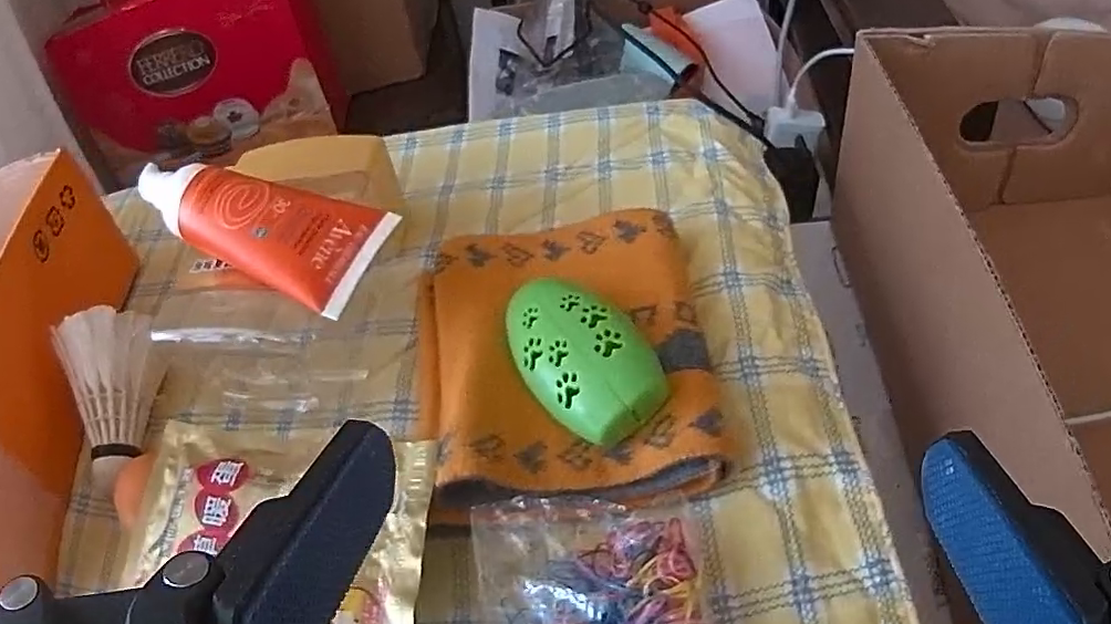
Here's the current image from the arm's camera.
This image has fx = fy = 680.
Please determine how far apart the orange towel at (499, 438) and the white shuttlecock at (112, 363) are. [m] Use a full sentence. The straight-line distance between the orange towel at (499, 438) and the white shuttlecock at (112, 363) is 0.191 meters.
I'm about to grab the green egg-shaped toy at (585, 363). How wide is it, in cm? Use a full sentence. The physical width of the green egg-shaped toy at (585, 363) comes out to 4.4 centimeters.
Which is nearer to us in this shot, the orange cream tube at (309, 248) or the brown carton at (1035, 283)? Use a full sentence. When the orange cream tube at (309, 248) and the brown carton at (1035, 283) are compared by distance to the camera, the closer is the orange cream tube.
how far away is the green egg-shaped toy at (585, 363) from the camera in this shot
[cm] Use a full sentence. Looking through the camera, the green egg-shaped toy at (585, 363) is about 22.9 centimeters away.
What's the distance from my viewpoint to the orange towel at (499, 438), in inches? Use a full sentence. Measured from the camera, the orange towel at (499, 438) is 8.9 inches away.
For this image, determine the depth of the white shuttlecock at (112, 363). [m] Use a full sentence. The white shuttlecock at (112, 363) has a depth from the camera of 0.230 meters.
